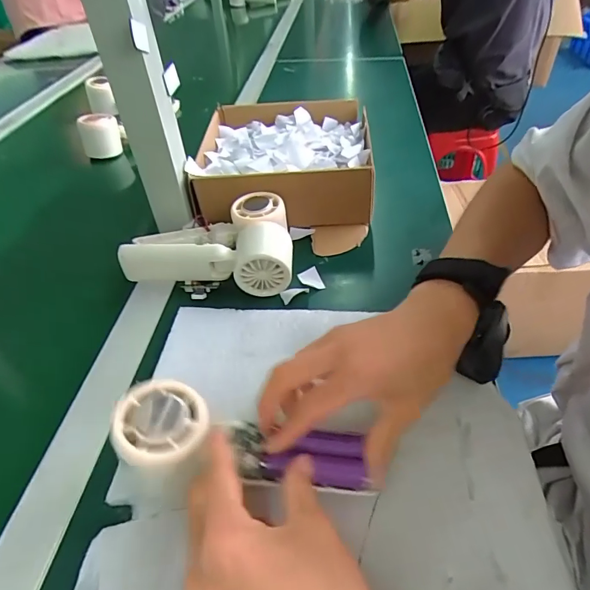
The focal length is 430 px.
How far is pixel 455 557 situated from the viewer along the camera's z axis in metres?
0.25

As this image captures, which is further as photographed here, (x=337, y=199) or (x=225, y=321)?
(x=337, y=199)

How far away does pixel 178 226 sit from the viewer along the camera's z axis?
51.1cm

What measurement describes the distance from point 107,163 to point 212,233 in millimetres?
350

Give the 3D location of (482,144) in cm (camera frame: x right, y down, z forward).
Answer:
(61.4, -49.1, 140.6)

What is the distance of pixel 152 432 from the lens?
26.0cm

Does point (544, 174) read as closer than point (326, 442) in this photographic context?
No

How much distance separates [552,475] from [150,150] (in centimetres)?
48.9

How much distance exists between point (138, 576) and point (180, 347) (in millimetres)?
166

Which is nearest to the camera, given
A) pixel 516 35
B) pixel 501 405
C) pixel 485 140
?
pixel 501 405

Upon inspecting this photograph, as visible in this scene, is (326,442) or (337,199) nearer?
(326,442)

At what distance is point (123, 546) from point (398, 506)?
0.569ft

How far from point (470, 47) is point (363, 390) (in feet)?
4.21

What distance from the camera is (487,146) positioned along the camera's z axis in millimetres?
1409

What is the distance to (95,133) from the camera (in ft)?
2.20

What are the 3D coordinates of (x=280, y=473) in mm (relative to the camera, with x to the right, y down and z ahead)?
(-9, 112, 271)

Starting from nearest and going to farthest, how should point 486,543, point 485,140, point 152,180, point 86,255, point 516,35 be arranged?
point 486,543, point 152,180, point 86,255, point 516,35, point 485,140

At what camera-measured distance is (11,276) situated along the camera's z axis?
0.70 m

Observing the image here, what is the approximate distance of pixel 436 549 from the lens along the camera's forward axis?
25.8 centimetres

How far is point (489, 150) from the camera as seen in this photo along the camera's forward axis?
1419mm

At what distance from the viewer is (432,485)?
28.4cm

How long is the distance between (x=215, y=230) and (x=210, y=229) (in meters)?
0.01

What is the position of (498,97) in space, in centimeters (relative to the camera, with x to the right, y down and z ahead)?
(61.2, -59.4, 129.2)
